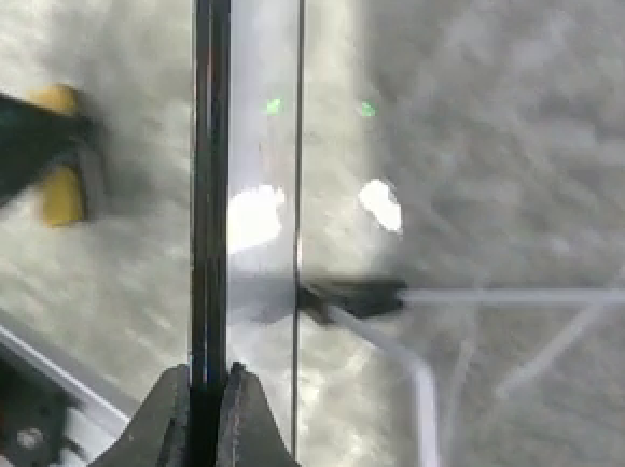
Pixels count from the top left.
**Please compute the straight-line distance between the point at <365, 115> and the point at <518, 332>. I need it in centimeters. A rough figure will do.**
11

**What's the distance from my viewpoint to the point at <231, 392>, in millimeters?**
125

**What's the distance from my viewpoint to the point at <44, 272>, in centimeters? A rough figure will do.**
50

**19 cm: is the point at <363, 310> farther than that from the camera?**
Yes

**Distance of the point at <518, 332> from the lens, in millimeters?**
330

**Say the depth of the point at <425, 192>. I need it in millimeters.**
346

